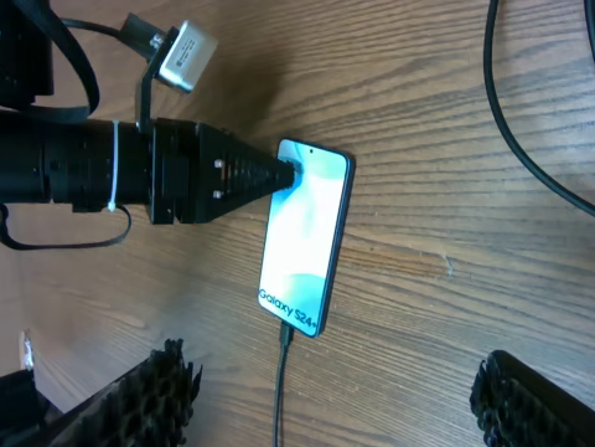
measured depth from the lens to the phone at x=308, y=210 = 332 mm
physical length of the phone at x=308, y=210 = 155 mm
